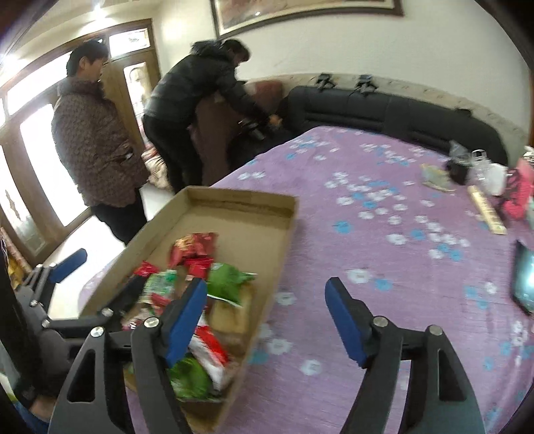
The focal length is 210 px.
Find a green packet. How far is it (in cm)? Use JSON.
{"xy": [227, 280], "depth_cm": 19.5}
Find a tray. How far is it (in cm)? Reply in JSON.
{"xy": [284, 233], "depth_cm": 29.3}
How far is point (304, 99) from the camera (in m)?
1.386
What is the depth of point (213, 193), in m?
0.339
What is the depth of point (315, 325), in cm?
19.1
